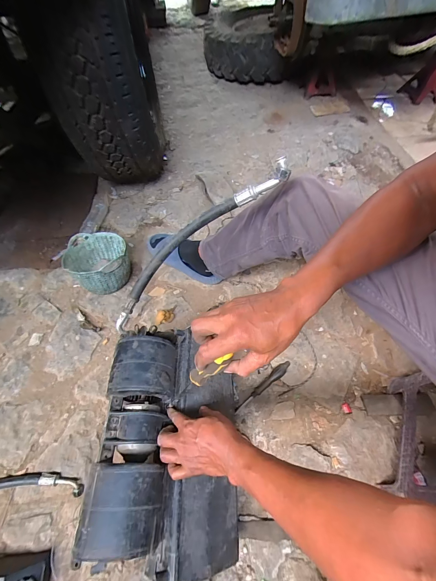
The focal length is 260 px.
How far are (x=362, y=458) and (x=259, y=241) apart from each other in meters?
0.54

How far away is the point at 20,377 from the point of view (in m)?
0.72

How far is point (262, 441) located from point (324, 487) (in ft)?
1.33

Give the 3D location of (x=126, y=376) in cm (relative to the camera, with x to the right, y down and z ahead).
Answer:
(-16.2, 15.1, 46.5)

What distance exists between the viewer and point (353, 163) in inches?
47.90

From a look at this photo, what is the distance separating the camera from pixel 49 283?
2.863ft

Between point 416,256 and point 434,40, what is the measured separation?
956 millimetres

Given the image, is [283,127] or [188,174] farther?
[283,127]

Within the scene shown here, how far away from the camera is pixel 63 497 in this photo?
58.2cm

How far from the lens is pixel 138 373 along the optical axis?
0.47 meters

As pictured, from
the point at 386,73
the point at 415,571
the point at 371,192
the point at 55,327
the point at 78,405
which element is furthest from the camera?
the point at 386,73

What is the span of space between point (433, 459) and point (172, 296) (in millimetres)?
782

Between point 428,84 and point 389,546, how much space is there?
1985mm

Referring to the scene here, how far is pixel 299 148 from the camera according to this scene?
4.157ft

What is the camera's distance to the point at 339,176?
1191 millimetres

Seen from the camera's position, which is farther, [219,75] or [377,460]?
[219,75]

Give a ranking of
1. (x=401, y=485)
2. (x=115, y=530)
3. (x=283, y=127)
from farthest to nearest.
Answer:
(x=283, y=127) → (x=401, y=485) → (x=115, y=530)

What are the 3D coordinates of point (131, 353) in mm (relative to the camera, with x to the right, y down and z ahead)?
(-158, 116, 485)

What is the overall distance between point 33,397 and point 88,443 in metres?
0.21

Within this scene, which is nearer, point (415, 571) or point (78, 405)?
point (415, 571)

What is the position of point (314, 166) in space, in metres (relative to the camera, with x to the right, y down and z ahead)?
(0.439, -0.564, 1.205)

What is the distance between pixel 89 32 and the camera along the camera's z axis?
1.917ft

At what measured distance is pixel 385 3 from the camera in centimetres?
73.0
